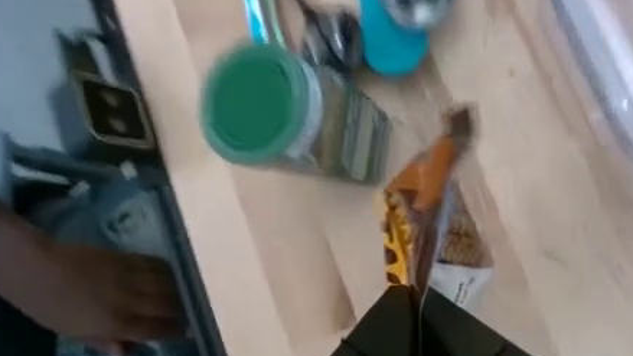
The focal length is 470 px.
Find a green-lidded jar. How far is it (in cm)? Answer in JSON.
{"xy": [289, 117], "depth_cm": 15.9}
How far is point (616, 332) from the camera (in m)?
0.215
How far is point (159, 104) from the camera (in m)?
0.315
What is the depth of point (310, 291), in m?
0.270
